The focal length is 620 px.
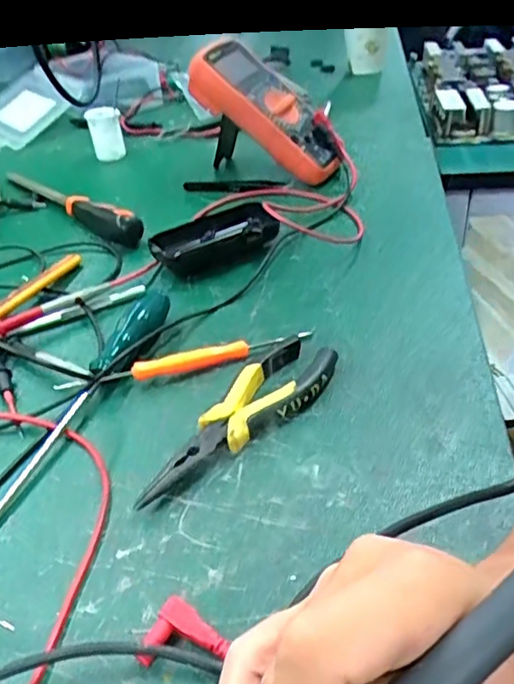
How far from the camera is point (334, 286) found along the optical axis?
0.489m

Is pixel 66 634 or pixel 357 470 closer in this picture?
pixel 66 634

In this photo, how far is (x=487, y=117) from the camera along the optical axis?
68.6 cm

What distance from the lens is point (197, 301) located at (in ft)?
1.619

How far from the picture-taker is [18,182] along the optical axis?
2.282 feet

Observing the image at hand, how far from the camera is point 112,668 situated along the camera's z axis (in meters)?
0.271

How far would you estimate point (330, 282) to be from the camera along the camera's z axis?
49.7 cm

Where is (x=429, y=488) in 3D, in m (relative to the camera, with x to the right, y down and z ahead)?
(0.093, 0.079, 0.331)

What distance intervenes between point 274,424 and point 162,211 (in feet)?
1.206

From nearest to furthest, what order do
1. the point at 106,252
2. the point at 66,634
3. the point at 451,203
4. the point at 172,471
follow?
1. the point at 66,634
2. the point at 172,471
3. the point at 106,252
4. the point at 451,203

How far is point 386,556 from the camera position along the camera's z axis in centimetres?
17.3

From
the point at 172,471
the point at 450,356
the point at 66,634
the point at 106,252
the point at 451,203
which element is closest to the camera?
the point at 66,634

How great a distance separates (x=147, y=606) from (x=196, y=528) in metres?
0.047

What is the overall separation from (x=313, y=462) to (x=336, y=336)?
4.29 inches

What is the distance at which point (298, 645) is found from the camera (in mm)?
146

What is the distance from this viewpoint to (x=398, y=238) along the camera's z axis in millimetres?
532

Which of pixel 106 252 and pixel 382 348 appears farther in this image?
pixel 106 252

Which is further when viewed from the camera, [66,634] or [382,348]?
[382,348]

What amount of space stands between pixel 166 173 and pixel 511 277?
4.421ft

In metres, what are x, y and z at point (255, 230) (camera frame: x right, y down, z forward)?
(-0.001, -0.098, 0.549)

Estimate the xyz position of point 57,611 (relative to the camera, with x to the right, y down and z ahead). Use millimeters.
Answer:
(-94, 128, 293)

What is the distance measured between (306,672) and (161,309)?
1.098ft
